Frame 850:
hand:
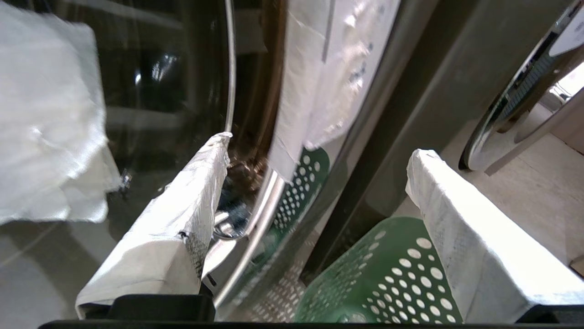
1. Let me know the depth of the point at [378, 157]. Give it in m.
0.312 m
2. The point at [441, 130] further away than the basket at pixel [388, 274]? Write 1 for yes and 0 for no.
0
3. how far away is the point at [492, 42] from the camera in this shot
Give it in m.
0.235 m
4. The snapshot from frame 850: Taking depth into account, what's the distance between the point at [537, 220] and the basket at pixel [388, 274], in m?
0.776 m
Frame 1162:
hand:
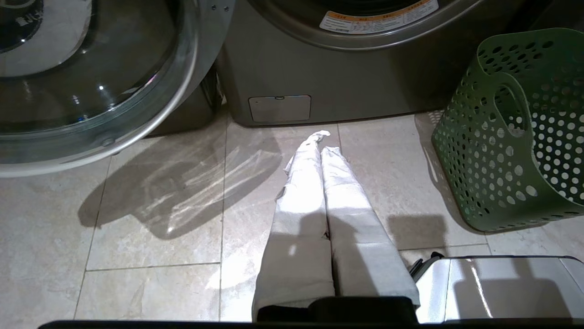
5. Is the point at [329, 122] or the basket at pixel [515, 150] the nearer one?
the basket at pixel [515, 150]
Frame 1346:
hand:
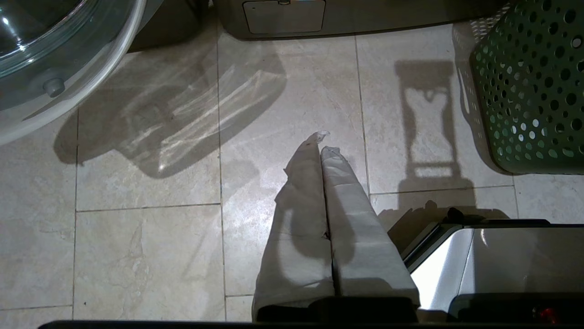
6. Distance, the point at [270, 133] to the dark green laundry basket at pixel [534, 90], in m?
0.513 m
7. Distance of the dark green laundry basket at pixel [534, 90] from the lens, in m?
0.518 m
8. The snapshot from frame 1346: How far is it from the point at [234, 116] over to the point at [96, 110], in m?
0.330 m
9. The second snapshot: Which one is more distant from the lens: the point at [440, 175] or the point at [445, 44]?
the point at [440, 175]
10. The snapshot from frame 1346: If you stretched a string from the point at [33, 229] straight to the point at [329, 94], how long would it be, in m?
0.749 m
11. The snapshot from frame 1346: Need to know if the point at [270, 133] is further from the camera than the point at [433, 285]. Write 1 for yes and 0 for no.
1
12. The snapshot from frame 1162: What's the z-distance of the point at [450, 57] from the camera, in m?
0.717 m
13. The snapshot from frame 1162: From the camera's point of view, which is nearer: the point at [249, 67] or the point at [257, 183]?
the point at [249, 67]
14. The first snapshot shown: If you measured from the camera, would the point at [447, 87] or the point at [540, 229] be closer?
the point at [447, 87]
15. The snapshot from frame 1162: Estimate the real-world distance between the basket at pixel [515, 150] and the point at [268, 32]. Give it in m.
0.516 m
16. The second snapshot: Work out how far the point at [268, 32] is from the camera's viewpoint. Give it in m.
0.592 m
